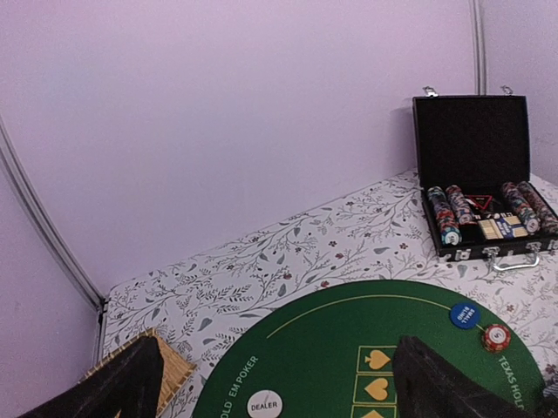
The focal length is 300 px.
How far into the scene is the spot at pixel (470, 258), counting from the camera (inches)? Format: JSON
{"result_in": 17.6}
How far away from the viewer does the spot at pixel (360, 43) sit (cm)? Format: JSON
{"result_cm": 56.5}
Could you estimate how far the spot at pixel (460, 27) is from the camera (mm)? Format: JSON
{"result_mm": 619}
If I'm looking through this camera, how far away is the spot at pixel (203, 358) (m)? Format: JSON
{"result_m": 0.417}
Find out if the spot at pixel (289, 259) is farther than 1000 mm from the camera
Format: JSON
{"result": false}
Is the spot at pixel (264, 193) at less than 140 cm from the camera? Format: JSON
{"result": true}
